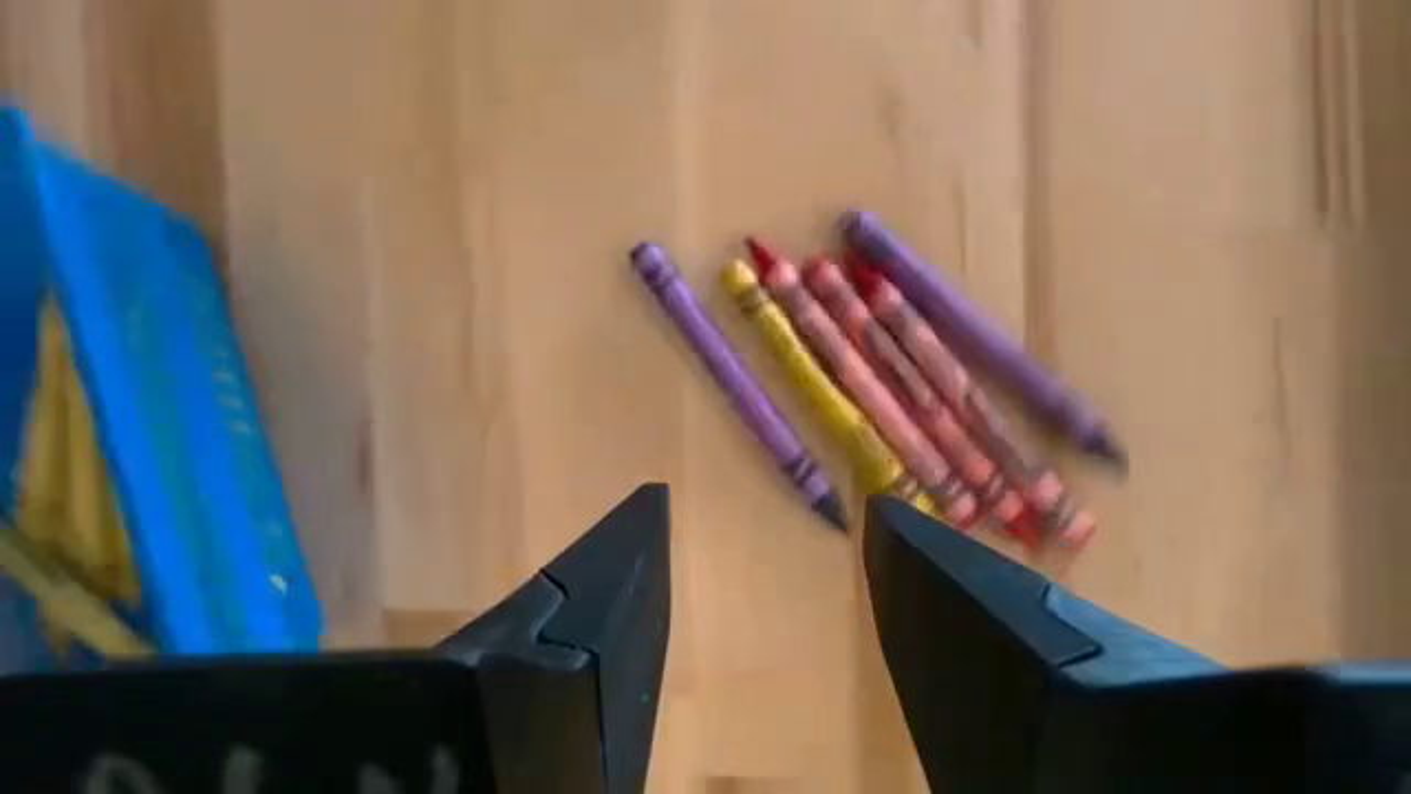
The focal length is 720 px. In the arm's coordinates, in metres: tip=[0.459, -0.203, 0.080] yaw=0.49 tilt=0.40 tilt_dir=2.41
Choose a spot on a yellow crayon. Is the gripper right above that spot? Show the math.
Yellow crayon: pixel (885, 477)
Spot straight below the gripper: (801, 475)
Offset right in the picture ≈ 0.021 m
Offset up in the picture ≈ 0.000 m
Picture right, in the arm's axes = (cos(yaw), sin(yaw)) = (cos(0.49), sin(0.49)) = (0.882, 0.471)
Picture up, in the arm's axes = (-sin(yaw), cos(yaw)) = (-0.471, 0.882)
Move = offset right * picture right + offset up * picture up = 0.021 * (0.882, 0.471) + 0.000 * (-0.471, 0.882) = (0.019, 0.010) m
New position = tip + move = (0.459, -0.203) + (0.019, 0.010) = (0.478, -0.193) m
Distance to move = sqrt(0.019^2 + 0.010^2) = 0.021 m
Lined up (within 0.02 m)? 0.021 >= 0.02, so no
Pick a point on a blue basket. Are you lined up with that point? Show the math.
Blue basket: pixel (100, 243)
Spot straight below the gripper: (801, 475)
Offset right in the picture ≈ -0.158 m
Offset up in the picture ≈ 0.055 m
Picture right, in the arm's axes = (cos(yaw), sin(yaw)) = (cos(0.49), sin(0.49)) = (0.882, 0.471)
Picture up, in the arm's axes = (-sin(yaw), cos(yaw)) = (-0.471, 0.882)
Move = offset right * picture right + offset up * picture up = -0.158 * (0.882, 0.471) + 0.055 * (-0.471, 0.882) = (-0.165, -0.026) m
New position = tip + move = (0.459, -0.203) + (-0.165, -0.026) = (0.294, -0.229) m
Distance to move = sqrt((-0.165)^2 + (-0.026)^2) = 0.167 m
Lined up (within 0.02 m)? 0.167 >= 0.02, so no
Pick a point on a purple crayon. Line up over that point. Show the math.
Purple crayon: pixel (653, 265)
Spot straight below the gripper: (801, 475)
Offset right in the picture ≈ -0.038 m
Offset up in the picture ≈ 0.054 m
Picture right, in the arm's axes = (cos(yaw), sin(yaw)) = (cos(0.49), sin(0.49)) = (0.882, 0.471)
Picture up, in the arm's axes = (-sin(yaw), cos(yaw)) = (-0.471, 0.882)
Move = offset right * picture right + offset up * picture up = -0.038 * (0.882, 0.471) + 0.054 * (-0.471, 0.882) = (-0.059, 0.030) m
New position = tip + move = (0.459, -0.203) + (-0.059, 0.030) = (0.400, -0.173) m
Distance to move = sqrt((-0.059)^2 + 0.030^2) = 0.066 m
Lined up already (within 0.02 m)? 0.066 >= 0.02, so no
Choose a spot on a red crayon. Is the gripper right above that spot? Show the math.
Red crayon: pixel (825, 279)
Spot straight below the gripper: (801, 475)
Offset right in the picture ≈ 0.006 m
Offset up in the picture ≈ 0.050 m
Picture right, in the arm's axes = (cos(yaw), sin(yaw)) = (cos(0.49), sin(0.49)) = (0.882, 0.471)
Picture up, in the arm's axes = (-sin(yaw), cos(yaw)) = (-0.471, 0.882)
Move = offset right * picture right + offset up * picture up = 0.006 * (0.882, 0.471) + 0.050 * (-0.471, 0.882) = (-0.018, 0.047) m
New position = tip + move = (0.459, -0.203) + (-0.018, 0.047) = (0.441, -0.156) m
Distance to move = sqrt((-0.018)^2 + 0.047^2) = 0.050 m
Lined up (within 0.02 m)? 0.050 >= 0.02, so no
